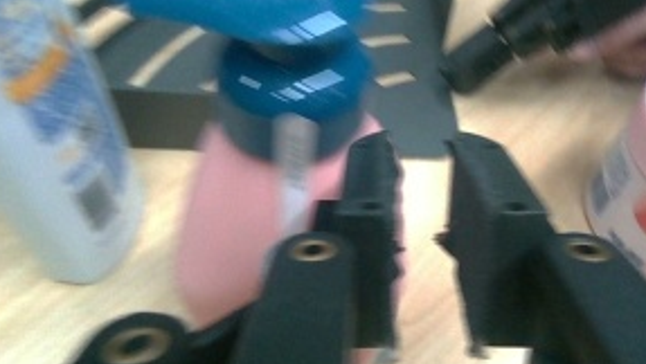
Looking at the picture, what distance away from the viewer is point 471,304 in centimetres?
8.7

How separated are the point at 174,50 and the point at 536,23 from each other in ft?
0.72

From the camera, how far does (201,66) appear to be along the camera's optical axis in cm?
30.9

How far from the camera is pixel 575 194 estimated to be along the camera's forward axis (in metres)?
0.25

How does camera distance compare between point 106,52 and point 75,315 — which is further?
point 106,52

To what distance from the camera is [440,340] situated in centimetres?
20.2

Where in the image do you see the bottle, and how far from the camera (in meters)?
[237,228], 0.139 meters

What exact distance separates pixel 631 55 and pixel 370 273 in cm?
28.3

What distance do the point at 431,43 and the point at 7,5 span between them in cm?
25.4

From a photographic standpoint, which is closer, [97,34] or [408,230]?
[408,230]

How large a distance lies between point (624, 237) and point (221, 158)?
7.38 inches

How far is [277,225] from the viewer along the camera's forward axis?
125mm

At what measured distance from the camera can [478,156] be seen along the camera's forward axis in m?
0.09

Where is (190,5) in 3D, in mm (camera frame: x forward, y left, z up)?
(87, 23, 31)

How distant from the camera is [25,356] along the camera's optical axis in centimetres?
20.0

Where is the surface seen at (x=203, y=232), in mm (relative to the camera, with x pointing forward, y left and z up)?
(147, 34, -14)

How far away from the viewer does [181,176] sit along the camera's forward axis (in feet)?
0.84

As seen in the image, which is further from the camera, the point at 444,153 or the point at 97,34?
the point at 97,34
